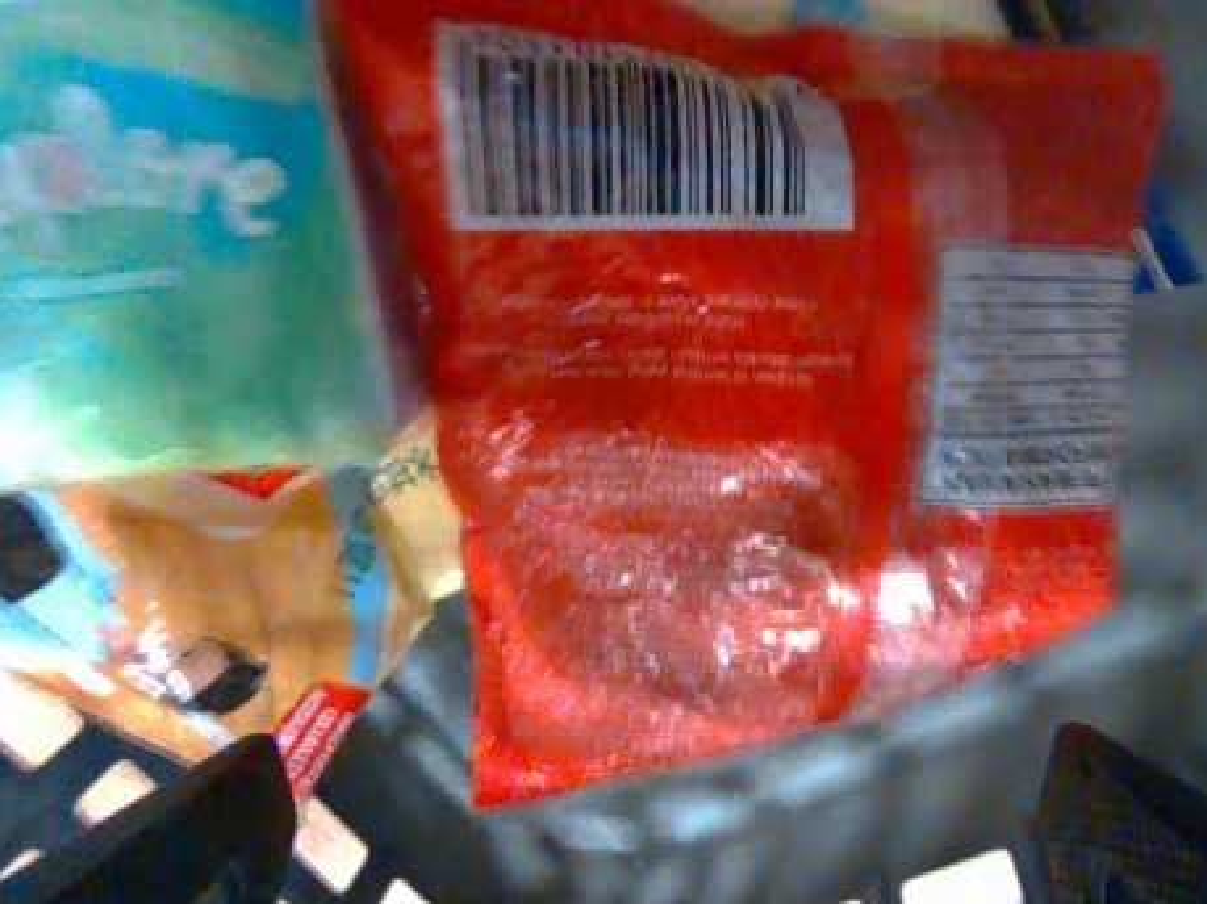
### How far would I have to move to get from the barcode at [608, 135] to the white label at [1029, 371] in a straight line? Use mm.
Roughly 57 millimeters in a straight line.

